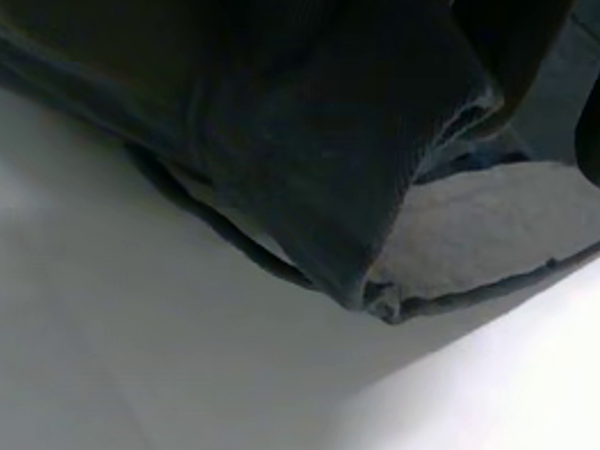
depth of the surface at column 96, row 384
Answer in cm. 25.8 centimetres
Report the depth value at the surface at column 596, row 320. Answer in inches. 15.0 inches
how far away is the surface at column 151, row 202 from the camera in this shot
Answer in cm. 30.2 centimetres
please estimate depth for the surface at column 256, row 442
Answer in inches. 10.7 inches
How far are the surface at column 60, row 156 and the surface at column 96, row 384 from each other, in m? 0.079 metres
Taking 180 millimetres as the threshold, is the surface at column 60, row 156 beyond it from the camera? yes
